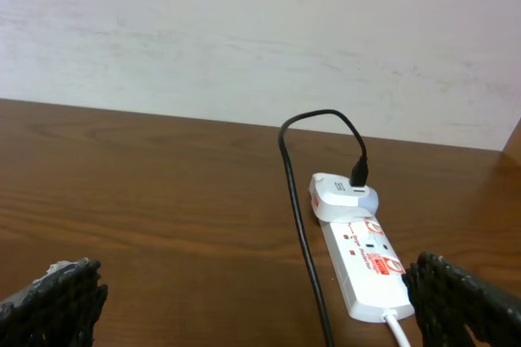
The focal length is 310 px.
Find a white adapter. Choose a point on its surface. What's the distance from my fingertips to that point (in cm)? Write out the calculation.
Where the fingertips would meet: at (246, 286), depth ≈ 9.5 cm
White adapter: at (369, 266), depth ≈ 29.9 cm
Ahead = object depth - fingertip depth = 29.9 - 9.5 = 20.4 cm
Right of the fingertips ≈ 11.7 cm
Down from the fingertips ≈ 5.6 cm
Total distance = sqrt(ahead^2 + right^2 + down^2) = sqrt(20.4^2 + 11.7^2 + 5.6^2) = 24.2 cm
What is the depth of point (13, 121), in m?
0.530
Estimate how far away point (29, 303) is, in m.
0.067
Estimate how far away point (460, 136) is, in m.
0.662
